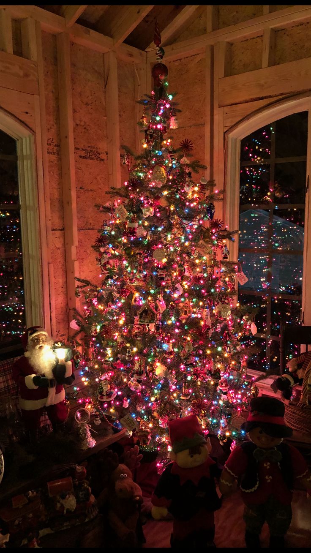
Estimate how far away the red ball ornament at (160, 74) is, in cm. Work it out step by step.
Edges: (159, 62), (159, 86)
Real span ≈ 18.5 cm
Apparent span = 86 - 62 = 24 px
Focal length ≈ 400 px
Distance from the camera = focal length × real span / apparent span = 400 × 18.5 / 24 = 308.3 cm
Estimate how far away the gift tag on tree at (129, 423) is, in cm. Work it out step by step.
Edges: (122, 417), (133, 431)
Real span ≈ 13.2 cm
Apparent span = √((133 - 122)² + (431 - 417)²) = 18 px
Distance from the camera = focal length × real span / apparent span = 400 × 13.2 / 18 = 293.3 cm
